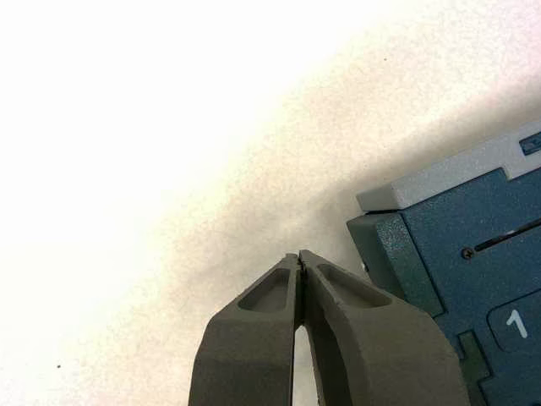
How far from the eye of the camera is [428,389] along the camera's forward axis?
0.225 ft

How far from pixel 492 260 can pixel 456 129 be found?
0.377 feet

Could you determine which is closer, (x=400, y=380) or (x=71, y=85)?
(x=400, y=380)

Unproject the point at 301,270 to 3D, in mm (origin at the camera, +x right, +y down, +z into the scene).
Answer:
(11, 23, 126)

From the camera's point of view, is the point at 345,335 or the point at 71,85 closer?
the point at 345,335

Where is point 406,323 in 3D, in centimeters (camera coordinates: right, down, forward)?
(3.0, 2.7, 8.1)

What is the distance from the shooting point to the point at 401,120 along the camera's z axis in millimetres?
215

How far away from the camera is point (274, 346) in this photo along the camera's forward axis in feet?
0.243

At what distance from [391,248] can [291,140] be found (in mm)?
107

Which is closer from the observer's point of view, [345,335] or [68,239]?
[345,335]

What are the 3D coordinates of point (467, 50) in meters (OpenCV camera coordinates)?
(0.117, -0.090, 0.214)

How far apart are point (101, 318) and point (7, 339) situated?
2.47 inches

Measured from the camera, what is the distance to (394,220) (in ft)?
0.433

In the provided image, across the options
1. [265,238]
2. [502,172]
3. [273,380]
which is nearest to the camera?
[273,380]

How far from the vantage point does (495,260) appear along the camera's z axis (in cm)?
12.3

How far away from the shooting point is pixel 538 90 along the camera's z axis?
21.1cm

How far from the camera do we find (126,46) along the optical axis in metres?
0.228

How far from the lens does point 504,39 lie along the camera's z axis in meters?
0.213

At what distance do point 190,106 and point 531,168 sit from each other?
0.177 m

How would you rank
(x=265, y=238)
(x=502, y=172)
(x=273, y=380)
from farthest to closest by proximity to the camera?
(x=265, y=238) → (x=502, y=172) → (x=273, y=380)

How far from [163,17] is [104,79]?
0.174ft

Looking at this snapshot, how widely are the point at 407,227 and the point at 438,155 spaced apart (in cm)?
10.3

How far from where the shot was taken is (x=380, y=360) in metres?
0.070
